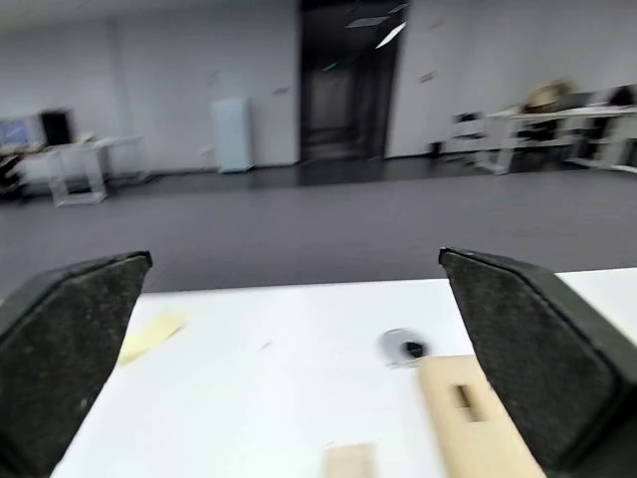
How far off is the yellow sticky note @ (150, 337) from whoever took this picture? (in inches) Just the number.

16.4

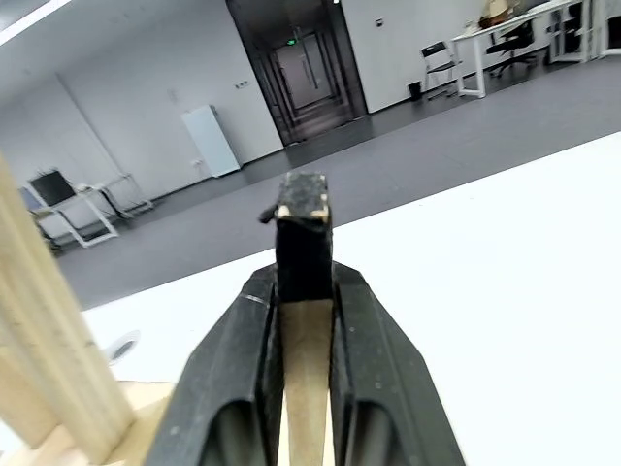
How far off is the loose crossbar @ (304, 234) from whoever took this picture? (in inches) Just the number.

2.6

